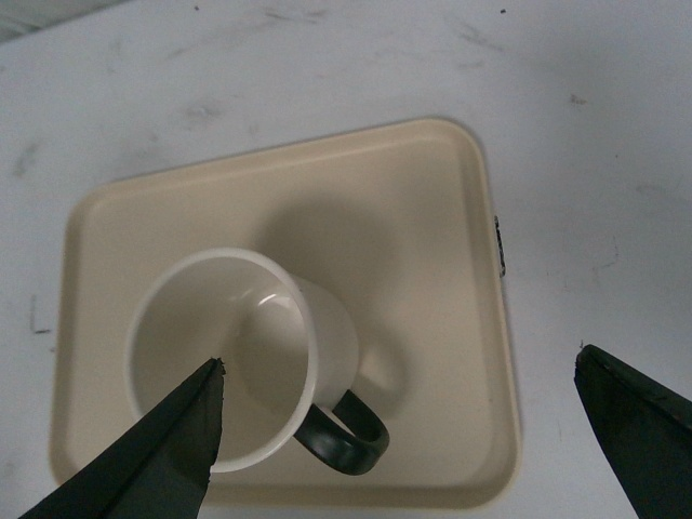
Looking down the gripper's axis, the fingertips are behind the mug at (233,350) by 13.2 cm.
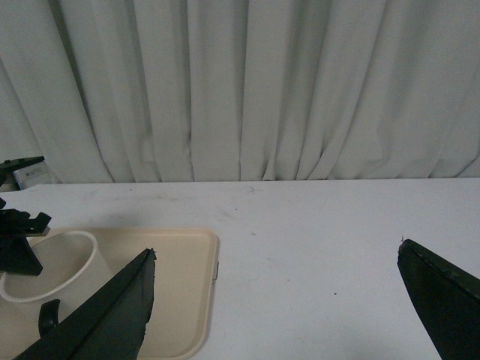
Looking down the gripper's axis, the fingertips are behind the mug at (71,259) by 17.9 cm.
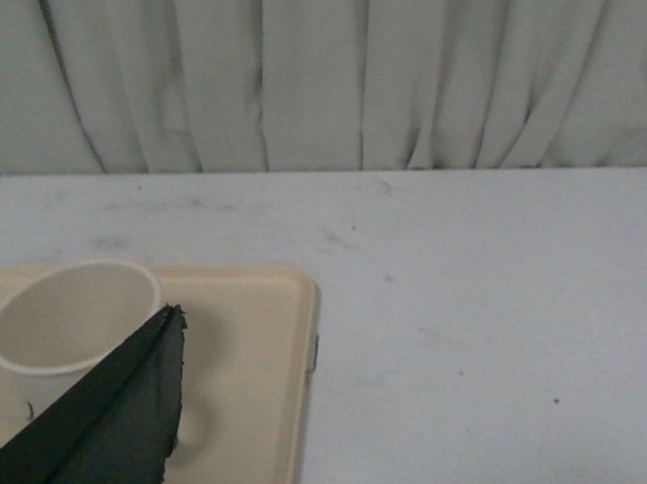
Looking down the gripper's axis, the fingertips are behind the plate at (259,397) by 19.7 cm.
